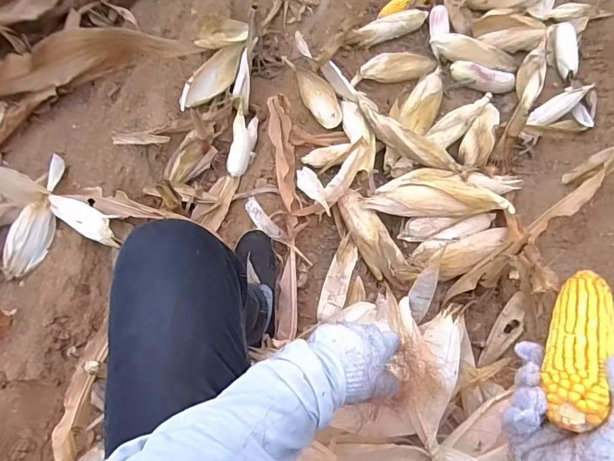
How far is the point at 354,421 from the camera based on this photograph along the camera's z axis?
75.4 cm

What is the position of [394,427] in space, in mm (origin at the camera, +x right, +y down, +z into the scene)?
(146, 330, 723)

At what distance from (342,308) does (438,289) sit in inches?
8.18

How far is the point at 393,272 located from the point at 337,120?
41.2 centimetres

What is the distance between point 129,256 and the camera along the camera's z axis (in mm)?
447

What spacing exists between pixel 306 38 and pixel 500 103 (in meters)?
0.568

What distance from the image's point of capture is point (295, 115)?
1111 mm

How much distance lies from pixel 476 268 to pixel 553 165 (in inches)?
14.95

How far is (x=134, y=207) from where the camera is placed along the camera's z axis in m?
0.934

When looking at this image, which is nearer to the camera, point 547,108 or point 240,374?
point 240,374

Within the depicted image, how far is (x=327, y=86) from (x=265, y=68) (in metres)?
0.211

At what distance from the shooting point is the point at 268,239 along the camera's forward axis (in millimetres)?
920

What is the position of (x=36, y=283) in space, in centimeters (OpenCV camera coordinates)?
(-55.9, 11.0, 89.2)

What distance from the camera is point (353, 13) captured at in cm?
125.0

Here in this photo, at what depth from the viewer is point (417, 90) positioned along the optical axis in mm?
1082

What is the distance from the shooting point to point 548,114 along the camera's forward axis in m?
1.077

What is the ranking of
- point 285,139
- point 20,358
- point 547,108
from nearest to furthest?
point 20,358
point 285,139
point 547,108

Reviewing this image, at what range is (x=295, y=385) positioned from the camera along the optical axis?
413 millimetres

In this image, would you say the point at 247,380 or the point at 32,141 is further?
the point at 32,141

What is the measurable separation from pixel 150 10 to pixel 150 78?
0.307 meters

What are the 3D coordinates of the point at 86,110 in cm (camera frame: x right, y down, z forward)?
(-56.9, -31.0, 111.3)

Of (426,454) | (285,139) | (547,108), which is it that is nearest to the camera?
(426,454)

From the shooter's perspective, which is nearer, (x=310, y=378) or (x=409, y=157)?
(x=310, y=378)
